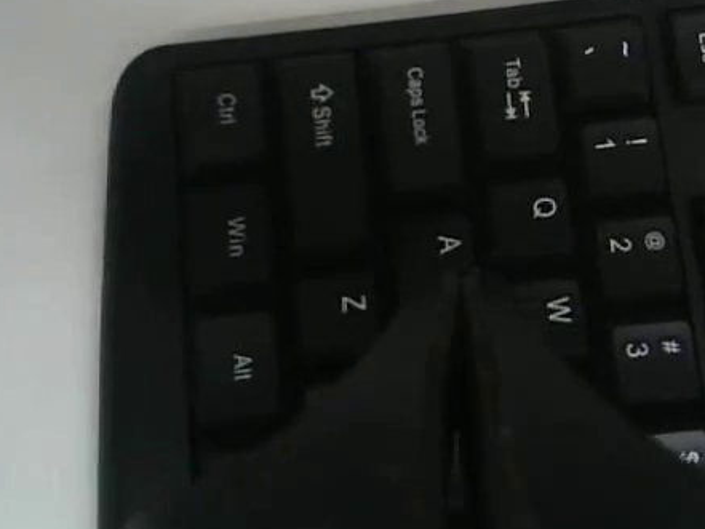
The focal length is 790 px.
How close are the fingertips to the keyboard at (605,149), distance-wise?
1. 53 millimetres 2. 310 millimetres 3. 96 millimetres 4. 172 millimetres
1. 53 millimetres
